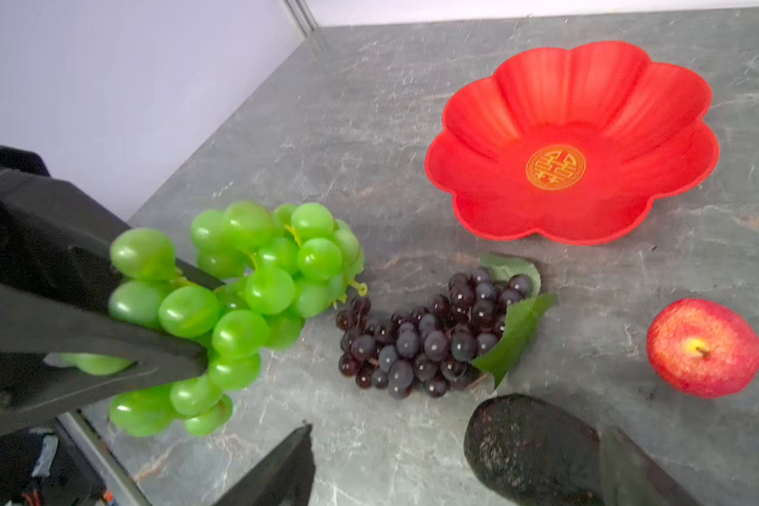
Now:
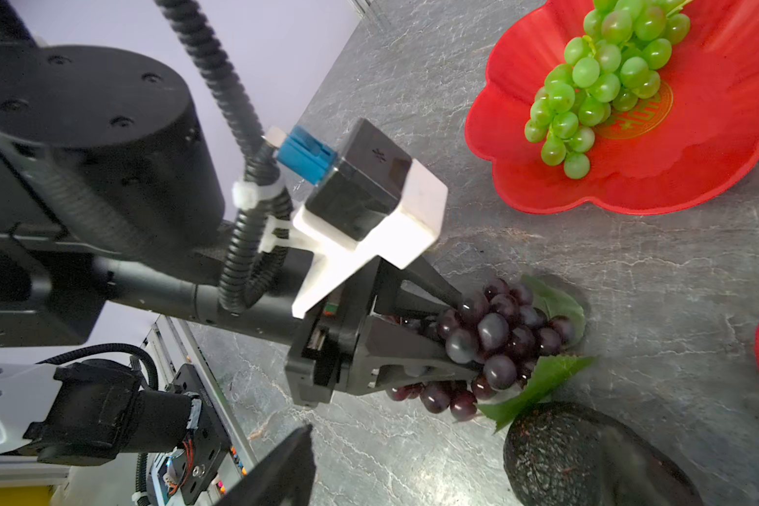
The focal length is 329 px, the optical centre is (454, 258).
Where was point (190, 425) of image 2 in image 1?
[37, 471]
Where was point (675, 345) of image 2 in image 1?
[592, 349]
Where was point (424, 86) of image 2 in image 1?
[374, 117]
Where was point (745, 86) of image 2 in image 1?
[632, 165]
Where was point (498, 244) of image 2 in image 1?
[448, 266]
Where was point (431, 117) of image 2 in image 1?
[381, 147]
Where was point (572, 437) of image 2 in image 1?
[527, 416]
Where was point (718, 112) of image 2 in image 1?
[616, 180]
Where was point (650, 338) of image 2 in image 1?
[574, 344]
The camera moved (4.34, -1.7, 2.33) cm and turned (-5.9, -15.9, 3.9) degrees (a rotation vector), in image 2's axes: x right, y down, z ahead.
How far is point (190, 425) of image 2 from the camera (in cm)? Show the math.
In image 1: (37, 471)
Lens distortion: small, but non-square pixels can throw off triangulation
Depth by eye ~ 40.0 cm
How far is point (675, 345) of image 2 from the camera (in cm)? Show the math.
In image 1: (592, 349)
Lens distortion: small
With the camera's turn undone = (592, 349) rotated by (5.9, 15.9, -3.9) degrees = (718, 312)
Disparity in x = 718 - 675 = 43 px
Pixels from centre = 718 - 454 = 264 px
Depth = (focal length * move right - pixels from centre * move ahead) / disparity = (329 * 4.34 - 264 * 2.33) / 43 = (1427.86 - 615.12) / 43 = 812.74 / 43 = 18.9 cm
